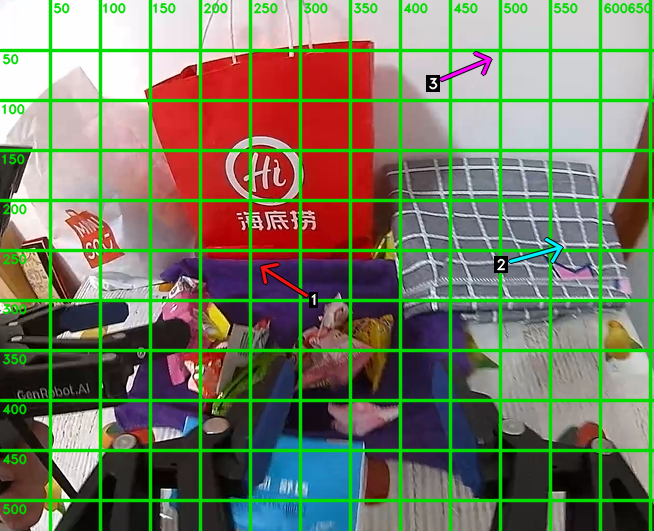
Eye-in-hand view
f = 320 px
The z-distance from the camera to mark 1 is 401 mm.
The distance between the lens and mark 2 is 348 mm.
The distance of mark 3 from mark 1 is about 397 mm.
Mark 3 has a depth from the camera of 310 mm.
